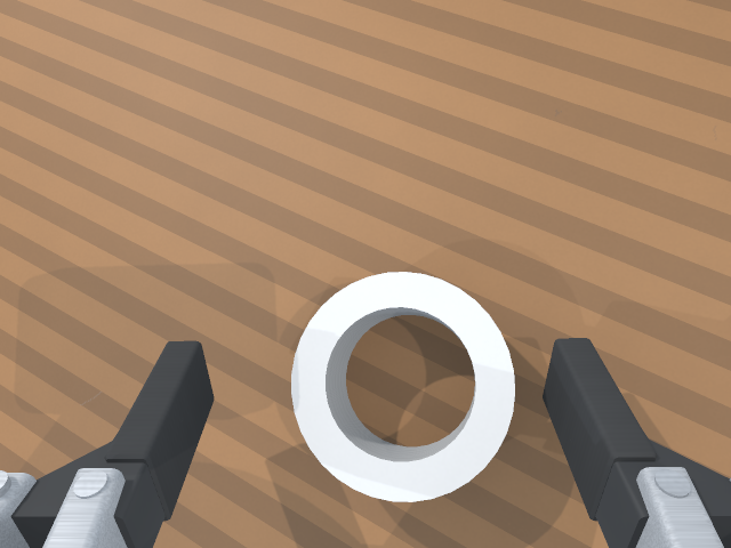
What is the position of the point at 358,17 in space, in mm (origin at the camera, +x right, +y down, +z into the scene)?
(-2, -73, 146)

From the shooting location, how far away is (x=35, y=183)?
0.159m

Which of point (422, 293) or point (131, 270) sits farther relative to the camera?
point (131, 270)

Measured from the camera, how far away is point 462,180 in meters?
0.132

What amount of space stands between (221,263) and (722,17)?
0.142m

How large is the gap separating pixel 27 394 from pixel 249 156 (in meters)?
0.094

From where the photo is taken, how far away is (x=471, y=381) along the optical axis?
12.3 centimetres

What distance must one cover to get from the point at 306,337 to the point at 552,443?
6.1 cm

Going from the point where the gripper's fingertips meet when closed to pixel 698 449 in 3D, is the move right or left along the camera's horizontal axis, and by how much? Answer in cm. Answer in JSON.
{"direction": "right", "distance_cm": 7.0}

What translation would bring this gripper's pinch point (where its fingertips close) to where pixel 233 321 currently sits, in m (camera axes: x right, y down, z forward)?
(-0.038, -0.008, 0.027)

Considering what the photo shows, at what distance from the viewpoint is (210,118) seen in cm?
15.0

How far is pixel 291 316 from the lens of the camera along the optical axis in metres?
0.135

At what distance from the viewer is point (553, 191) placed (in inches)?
4.99

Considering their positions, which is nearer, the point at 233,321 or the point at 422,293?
the point at 422,293

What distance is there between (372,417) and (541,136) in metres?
0.082

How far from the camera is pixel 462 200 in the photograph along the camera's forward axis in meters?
0.131

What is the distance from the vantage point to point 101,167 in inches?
6.10

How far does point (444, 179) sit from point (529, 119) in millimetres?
26

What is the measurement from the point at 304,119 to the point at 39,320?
0.098 meters

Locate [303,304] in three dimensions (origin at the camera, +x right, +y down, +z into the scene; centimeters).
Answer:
(-1.6, 0.8, 13.5)

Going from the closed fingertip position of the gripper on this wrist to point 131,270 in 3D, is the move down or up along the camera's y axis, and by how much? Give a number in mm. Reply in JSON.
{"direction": "up", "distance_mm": 22}

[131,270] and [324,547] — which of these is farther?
[131,270]

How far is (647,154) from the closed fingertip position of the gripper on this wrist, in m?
0.083

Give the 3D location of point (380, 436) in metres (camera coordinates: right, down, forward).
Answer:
(0.004, 0.040, 0.125)

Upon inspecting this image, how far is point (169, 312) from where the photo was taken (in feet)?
0.467
